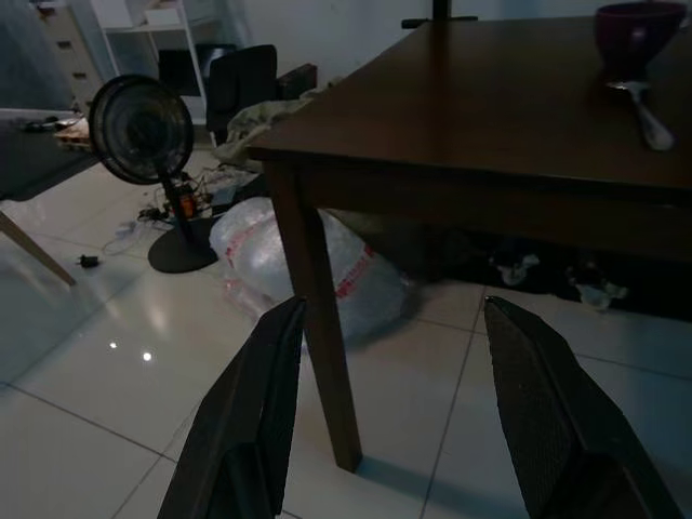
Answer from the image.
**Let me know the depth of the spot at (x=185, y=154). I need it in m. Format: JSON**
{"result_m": 1.31}

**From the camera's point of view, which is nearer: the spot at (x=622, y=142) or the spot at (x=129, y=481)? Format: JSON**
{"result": "spot at (x=622, y=142)"}

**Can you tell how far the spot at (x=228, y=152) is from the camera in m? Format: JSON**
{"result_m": 1.21}

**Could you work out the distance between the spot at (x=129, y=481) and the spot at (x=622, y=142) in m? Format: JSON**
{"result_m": 1.01}

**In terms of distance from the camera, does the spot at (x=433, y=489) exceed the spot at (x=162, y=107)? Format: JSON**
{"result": false}

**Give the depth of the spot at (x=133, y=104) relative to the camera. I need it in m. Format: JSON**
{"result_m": 1.26}

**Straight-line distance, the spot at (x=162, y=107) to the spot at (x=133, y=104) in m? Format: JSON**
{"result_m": 0.08}

